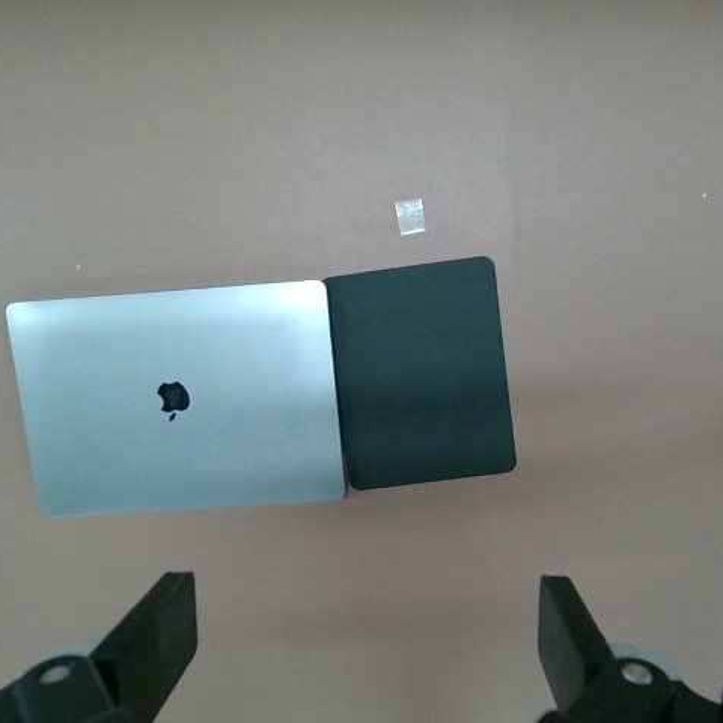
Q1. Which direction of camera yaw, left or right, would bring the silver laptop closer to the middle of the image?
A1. Left.

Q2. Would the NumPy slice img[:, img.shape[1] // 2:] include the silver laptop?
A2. No.

